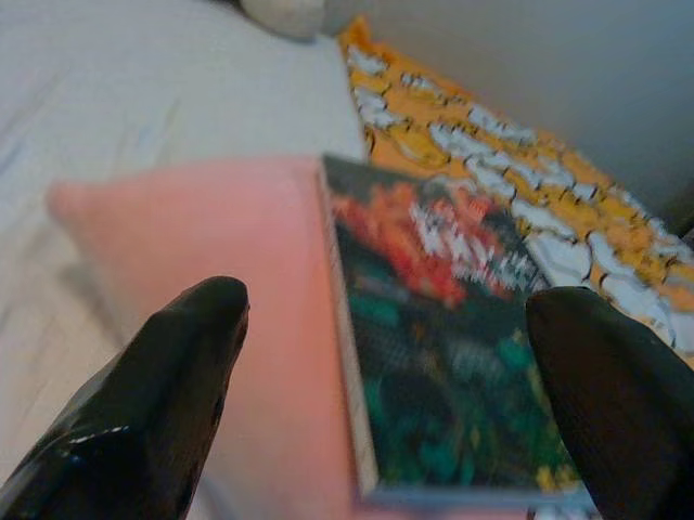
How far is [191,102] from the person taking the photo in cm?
57.2

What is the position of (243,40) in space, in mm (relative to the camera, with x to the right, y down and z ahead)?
(-197, -417, 828)

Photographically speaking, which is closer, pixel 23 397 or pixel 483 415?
pixel 483 415

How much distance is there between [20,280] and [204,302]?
282 mm

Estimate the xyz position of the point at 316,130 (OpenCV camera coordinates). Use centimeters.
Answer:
(-4.8, -19.4, 65.4)

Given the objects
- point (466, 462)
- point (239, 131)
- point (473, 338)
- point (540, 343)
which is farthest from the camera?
point (239, 131)

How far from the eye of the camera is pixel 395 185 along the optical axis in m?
0.294

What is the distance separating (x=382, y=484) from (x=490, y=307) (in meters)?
0.120

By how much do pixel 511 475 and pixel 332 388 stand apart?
76 millimetres

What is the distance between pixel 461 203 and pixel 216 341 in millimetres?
256

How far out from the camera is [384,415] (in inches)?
6.64

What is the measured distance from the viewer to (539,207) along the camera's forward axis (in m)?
0.761

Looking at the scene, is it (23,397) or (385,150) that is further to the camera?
(385,150)

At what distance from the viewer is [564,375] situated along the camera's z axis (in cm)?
8.6

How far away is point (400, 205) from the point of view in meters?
0.277

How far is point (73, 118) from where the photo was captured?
45.0 cm

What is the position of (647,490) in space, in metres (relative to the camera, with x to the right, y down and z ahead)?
(0.043, 0.033, 0.063)

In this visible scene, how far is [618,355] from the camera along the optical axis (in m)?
0.071

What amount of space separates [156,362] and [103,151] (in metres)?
0.439

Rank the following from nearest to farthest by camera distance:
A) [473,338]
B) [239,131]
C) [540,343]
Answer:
[540,343] < [473,338] < [239,131]

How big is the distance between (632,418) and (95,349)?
0.968 feet

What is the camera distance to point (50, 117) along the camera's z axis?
43.7 cm

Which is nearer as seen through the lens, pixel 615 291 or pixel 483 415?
pixel 483 415
